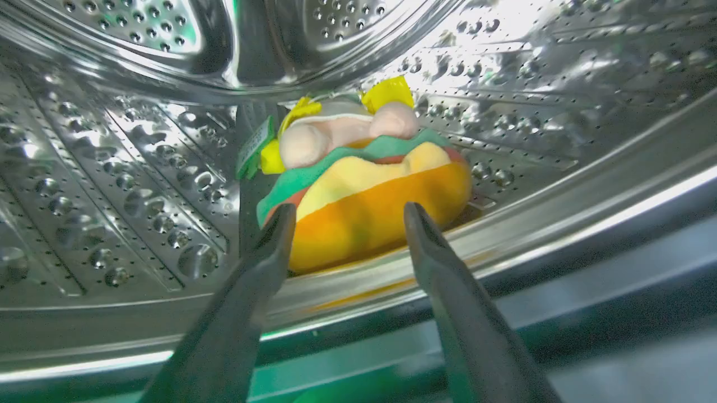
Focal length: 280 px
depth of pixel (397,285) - 11.1 cm.
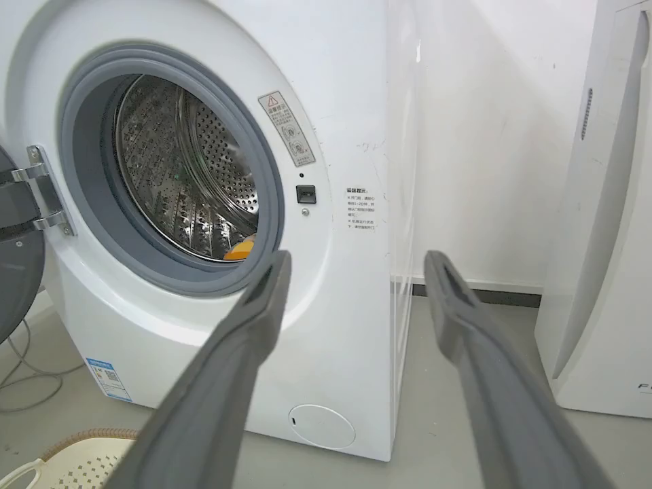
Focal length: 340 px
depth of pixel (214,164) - 77.5 cm.
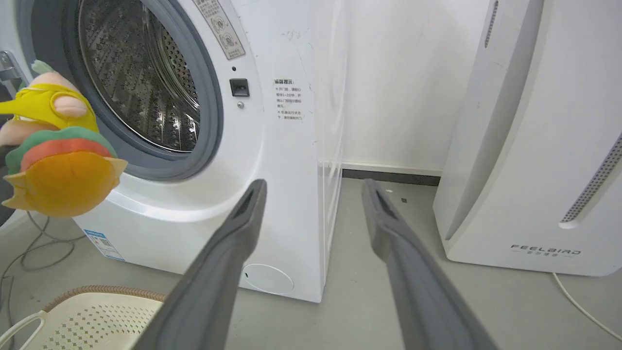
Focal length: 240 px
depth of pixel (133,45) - 61.5 cm.
